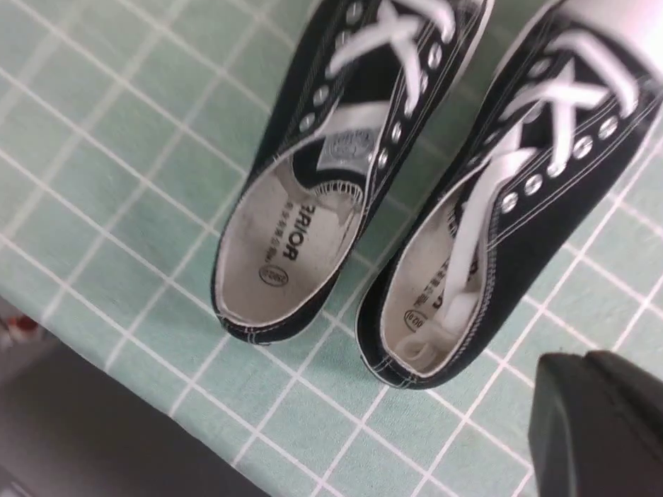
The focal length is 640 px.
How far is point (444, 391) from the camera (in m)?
0.38
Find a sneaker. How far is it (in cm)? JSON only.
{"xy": [390, 39], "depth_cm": 32.5}
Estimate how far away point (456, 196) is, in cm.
32.0
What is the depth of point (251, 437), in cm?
38.2
